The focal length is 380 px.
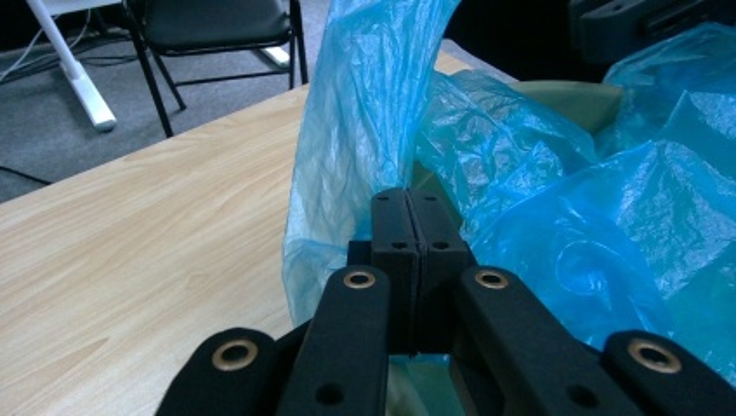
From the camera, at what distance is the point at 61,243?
0.334 metres

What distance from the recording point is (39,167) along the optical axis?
1204mm

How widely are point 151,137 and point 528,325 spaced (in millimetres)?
1524

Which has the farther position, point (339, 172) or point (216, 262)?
point (216, 262)

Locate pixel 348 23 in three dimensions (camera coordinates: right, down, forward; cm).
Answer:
(-0.9, -7.9, 16.0)

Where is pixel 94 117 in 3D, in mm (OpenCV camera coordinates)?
(-973, -327, 1330)

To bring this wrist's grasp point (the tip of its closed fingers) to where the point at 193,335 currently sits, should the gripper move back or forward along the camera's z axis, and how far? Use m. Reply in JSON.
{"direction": "forward", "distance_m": 0.176}

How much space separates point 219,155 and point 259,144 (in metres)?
0.046

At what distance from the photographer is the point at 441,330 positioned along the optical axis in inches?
3.25

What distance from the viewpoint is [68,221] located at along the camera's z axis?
350 millimetres

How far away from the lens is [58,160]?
122.8 cm

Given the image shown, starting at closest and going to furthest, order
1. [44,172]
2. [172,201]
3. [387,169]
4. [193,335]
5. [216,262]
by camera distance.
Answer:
[387,169] < [193,335] < [216,262] < [172,201] < [44,172]

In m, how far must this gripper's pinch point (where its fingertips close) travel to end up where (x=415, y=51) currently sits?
0.081

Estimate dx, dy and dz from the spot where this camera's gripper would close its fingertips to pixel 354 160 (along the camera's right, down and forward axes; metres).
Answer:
(-0.014, -0.025, 0.024)

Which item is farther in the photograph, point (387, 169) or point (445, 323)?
point (387, 169)

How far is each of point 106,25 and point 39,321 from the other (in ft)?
6.337

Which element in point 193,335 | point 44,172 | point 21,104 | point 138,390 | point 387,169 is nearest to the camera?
point 387,169

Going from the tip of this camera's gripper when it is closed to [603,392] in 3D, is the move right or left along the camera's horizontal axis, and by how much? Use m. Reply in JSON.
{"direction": "right", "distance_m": 0.020}

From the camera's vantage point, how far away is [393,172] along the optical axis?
13.2cm

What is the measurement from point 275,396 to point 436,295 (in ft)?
0.126

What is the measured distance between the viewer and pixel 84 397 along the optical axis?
25.7 centimetres

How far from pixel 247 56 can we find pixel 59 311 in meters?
1.624

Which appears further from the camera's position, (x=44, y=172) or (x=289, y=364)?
(x=44, y=172)

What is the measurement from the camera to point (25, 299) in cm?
29.9

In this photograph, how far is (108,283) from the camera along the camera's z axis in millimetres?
312

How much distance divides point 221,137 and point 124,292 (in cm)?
20.3

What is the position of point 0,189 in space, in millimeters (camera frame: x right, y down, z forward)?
(-1112, -57, 1135)
